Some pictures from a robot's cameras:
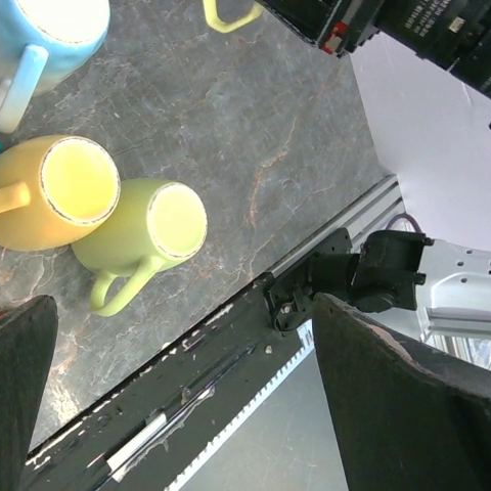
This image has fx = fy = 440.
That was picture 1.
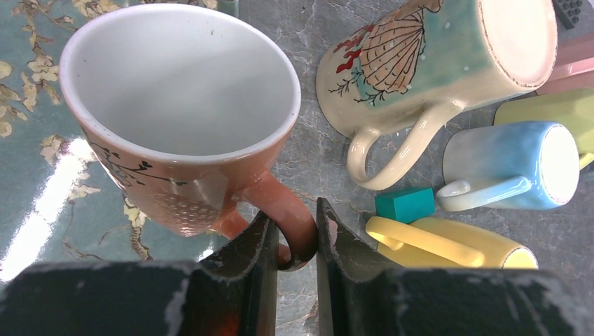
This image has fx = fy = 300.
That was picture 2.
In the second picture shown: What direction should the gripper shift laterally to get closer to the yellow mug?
right

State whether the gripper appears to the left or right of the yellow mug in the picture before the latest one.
right

